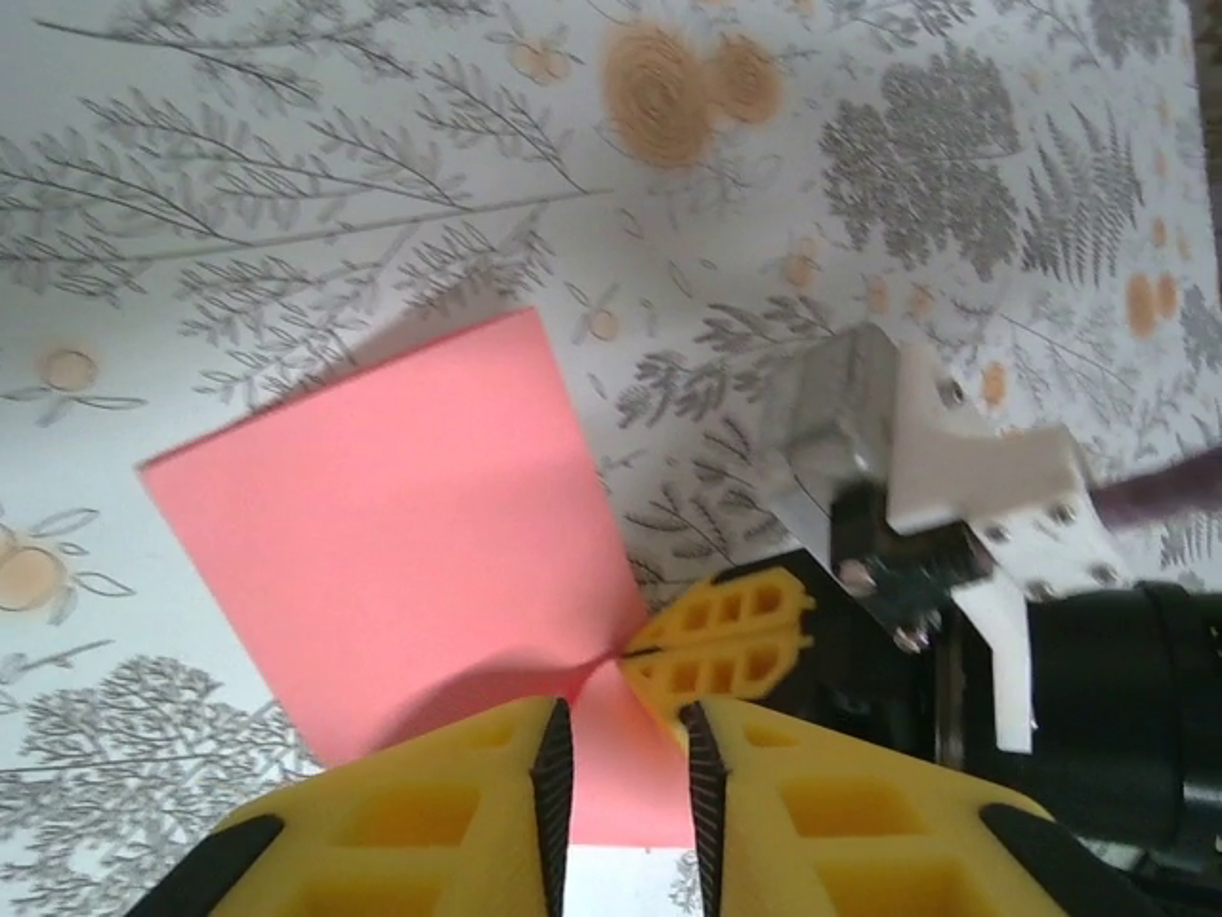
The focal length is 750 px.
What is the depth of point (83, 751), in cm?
15.1
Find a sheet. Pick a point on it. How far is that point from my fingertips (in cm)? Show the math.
Where the fingertips would meet: pixel (631, 731), depth ≈ 9.4 cm
Sheet: pixel (390, 526), depth ≈ 18.8 cm
Forward = object depth − fingertip depth = 18.8 − 9.4 = 9.4 cm
Right of the fingertips ≈ -5.9 cm
Down from the fingertips ≈ -1.8 cm
Straight-line distance = √(forward² + right² + down²) = √(9.4² + (-5.9)² + (-1.8)²) = 11.2 cm
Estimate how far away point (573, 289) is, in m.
0.22
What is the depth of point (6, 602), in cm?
14.5
